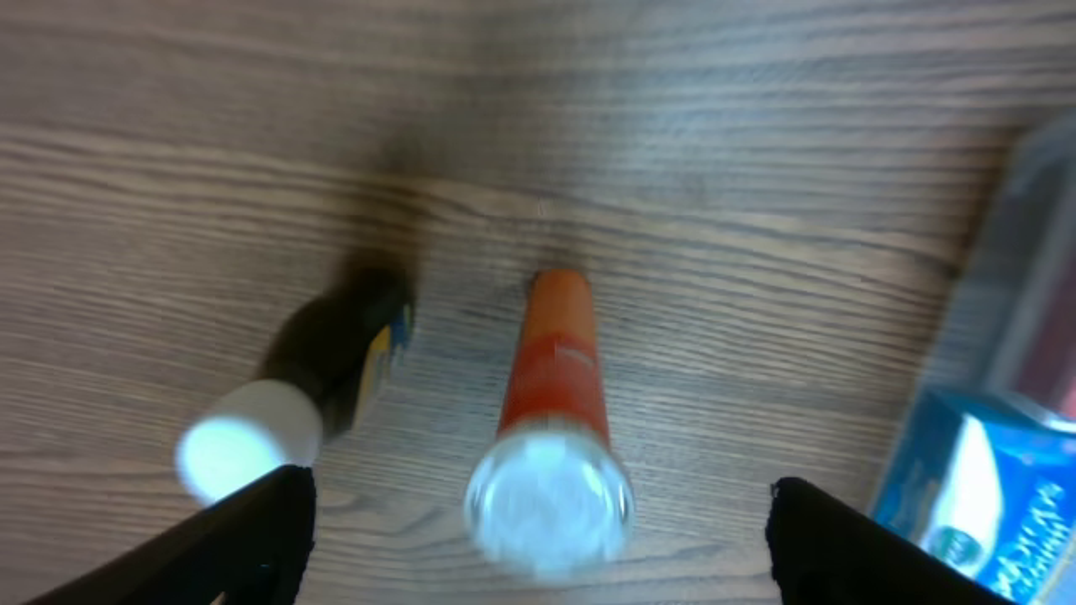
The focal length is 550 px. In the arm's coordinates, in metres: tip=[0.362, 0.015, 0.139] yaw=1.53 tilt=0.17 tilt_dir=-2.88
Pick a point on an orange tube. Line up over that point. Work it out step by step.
Orange tube: at (555, 384)
Spot straight below the gripper: (537, 469)
Offset right in the picture: about 0.002 m
Offset up in the picture: about 0.005 m
Picture right, in the arm's axes = (cos(yaw), sin(yaw)) = (cos(1.53), sin(1.53)) = (0.041, 0.999)
Picture up, in the arm's axes = (-sin(yaw), cos(yaw)) = (-0.999, 0.041)
Move = offset right * picture right + offset up * picture up = 0.002 * (0.041, 0.999) + 0.005 * (-0.999, 0.041) = (-0.005, 0.002) m
Goal = tip + move = (0.362, 0.015) + (-0.005, 0.002) = (0.357, 0.017) m
Length of the move = sqrt((-0.005)^2 + 0.002^2) = 0.005 m
Already lined up (within 0.02 m)? 0.005 < 0.02, so yes
